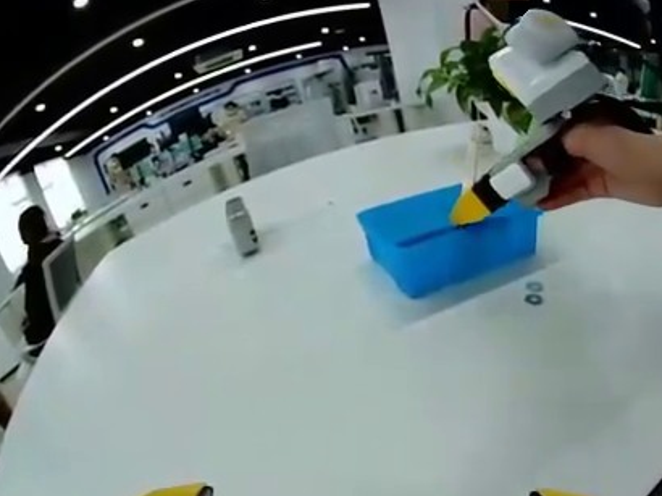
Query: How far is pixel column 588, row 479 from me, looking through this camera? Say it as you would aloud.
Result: four inches
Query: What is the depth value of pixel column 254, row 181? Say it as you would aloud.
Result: forty-one inches
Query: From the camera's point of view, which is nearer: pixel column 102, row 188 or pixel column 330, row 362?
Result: pixel column 330, row 362
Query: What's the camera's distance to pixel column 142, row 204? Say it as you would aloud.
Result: ninety-six inches
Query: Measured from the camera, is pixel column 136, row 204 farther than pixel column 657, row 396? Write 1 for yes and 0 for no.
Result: 1
